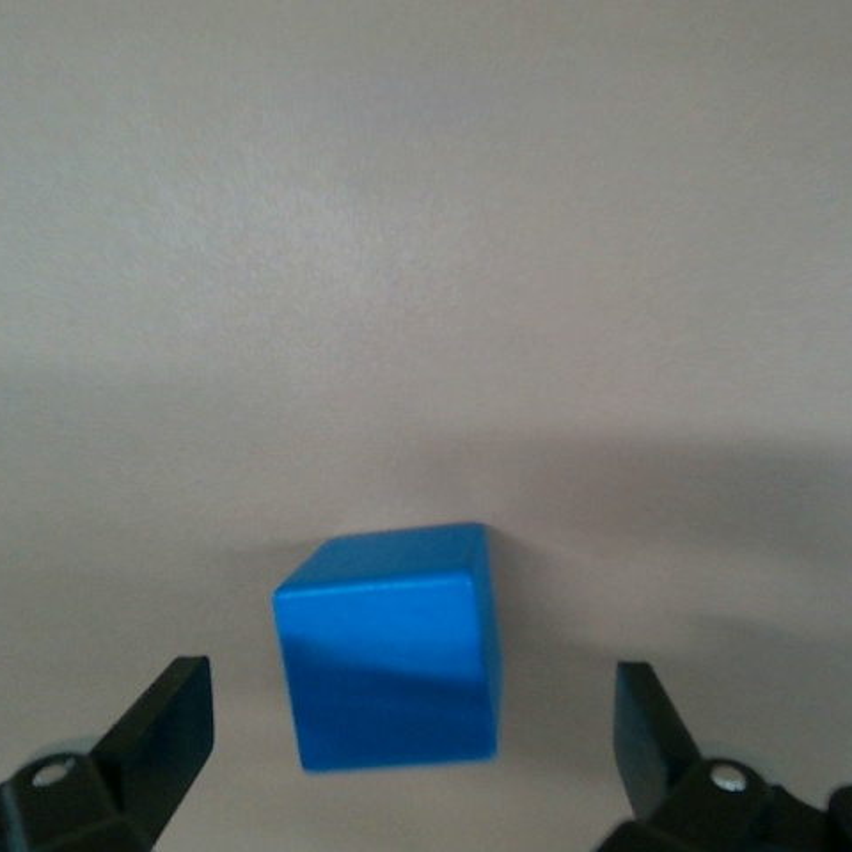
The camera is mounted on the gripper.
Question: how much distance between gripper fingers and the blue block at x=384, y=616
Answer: about 17 mm

